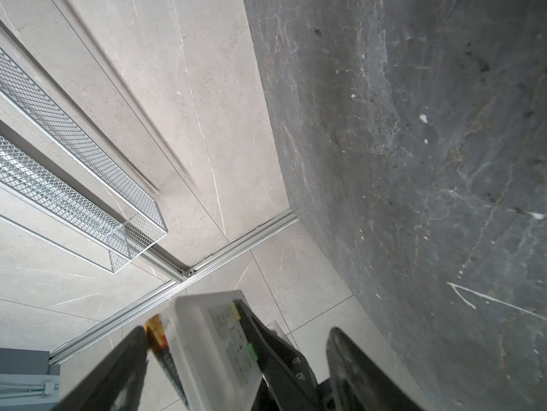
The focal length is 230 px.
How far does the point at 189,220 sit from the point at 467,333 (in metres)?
0.546

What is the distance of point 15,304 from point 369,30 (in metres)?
0.837

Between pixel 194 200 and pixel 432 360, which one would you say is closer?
pixel 432 360

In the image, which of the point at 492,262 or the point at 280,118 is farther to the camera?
the point at 280,118

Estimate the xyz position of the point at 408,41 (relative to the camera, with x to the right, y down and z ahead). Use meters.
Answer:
(0.082, -0.096, 0.160)

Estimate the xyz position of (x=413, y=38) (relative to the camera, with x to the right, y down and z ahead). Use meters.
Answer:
(0.083, -0.095, 0.156)

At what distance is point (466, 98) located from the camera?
0.149m

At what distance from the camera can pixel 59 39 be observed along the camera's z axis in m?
0.260

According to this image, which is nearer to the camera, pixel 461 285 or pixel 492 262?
pixel 492 262

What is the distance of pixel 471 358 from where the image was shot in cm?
27.6

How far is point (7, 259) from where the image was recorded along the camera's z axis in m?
0.391

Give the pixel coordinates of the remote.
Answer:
(208, 341)

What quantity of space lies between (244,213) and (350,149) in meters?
0.464

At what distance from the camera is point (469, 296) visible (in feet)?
0.757

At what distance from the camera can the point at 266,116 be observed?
19.92 inches

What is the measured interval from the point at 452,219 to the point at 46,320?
0.911 meters

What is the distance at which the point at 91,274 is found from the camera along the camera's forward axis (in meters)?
0.532

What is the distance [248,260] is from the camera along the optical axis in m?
0.757
